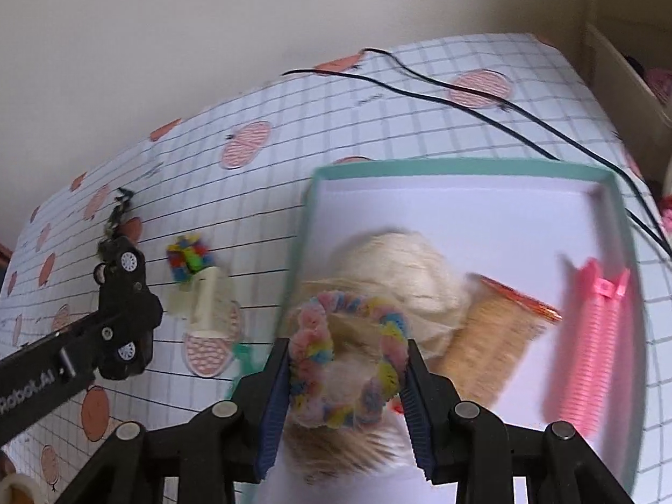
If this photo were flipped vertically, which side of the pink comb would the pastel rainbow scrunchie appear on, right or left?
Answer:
left
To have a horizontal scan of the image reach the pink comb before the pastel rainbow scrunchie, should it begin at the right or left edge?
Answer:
right
